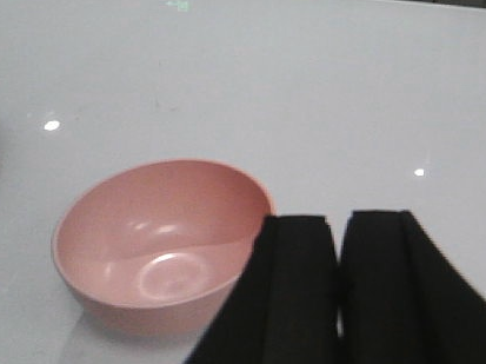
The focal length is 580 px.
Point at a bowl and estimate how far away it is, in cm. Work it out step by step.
Location: (152, 250)
Endpoints: (106, 324), (200, 160)
Size in pixels = √((200 − 106)² + (324 − 160)²) = 189 px
True size ≈ 12.9 cm
Distance = focal length × true size / size in pixels = 580 × 12.9 / 189 = 39.6 cm
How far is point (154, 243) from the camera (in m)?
0.408
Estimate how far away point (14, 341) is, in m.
0.353
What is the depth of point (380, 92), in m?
0.643
